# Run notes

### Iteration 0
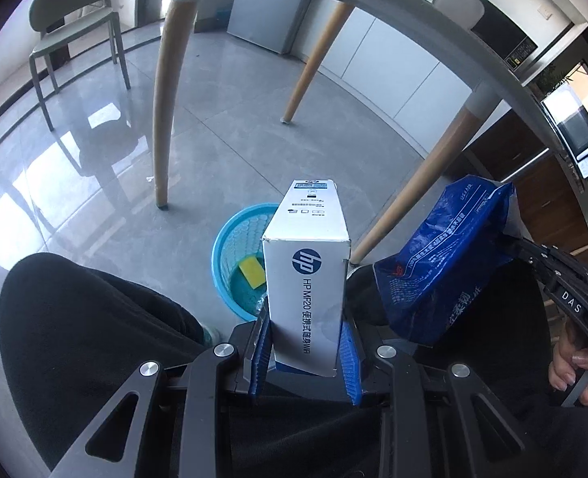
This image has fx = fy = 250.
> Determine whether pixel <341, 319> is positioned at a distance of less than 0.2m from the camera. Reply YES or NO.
YES
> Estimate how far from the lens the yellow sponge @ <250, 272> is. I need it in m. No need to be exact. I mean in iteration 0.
0.71
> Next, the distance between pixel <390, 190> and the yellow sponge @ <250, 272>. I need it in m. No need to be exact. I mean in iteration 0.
0.72

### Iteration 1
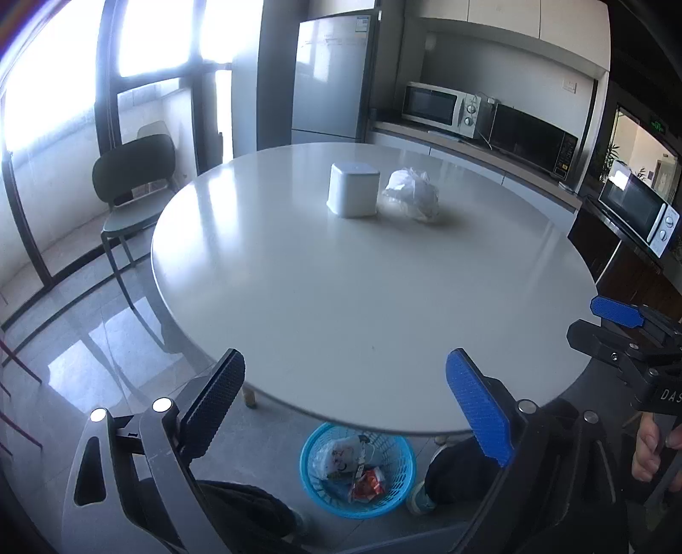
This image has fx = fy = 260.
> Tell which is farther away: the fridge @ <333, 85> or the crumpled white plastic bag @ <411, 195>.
fridge
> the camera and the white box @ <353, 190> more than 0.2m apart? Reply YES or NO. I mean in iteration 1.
YES
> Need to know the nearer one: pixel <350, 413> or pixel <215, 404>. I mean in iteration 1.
pixel <215, 404>

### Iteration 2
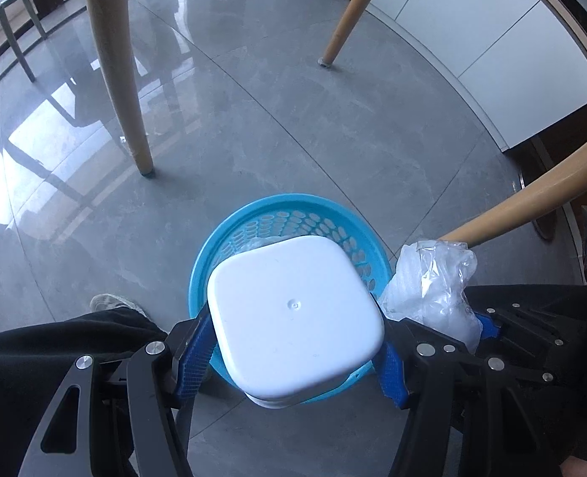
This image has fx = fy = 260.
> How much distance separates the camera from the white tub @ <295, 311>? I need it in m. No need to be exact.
0.08
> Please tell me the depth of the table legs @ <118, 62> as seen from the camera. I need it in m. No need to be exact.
0.20
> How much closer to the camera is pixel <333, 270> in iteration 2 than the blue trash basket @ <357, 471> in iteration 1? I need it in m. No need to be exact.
0.45
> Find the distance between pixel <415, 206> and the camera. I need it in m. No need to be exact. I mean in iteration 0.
1.06
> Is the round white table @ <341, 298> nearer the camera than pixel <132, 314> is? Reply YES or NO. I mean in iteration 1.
YES
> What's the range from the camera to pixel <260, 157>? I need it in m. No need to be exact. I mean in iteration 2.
0.60
